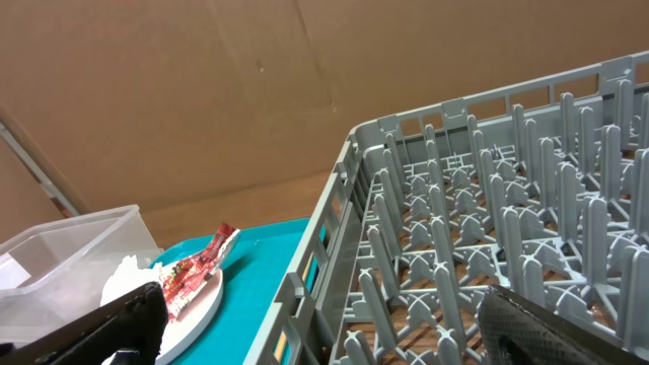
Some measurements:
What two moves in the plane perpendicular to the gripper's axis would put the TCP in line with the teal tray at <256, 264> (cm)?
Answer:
left by 9.2 / down by 22.1
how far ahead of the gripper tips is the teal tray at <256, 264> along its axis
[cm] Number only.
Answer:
29.3
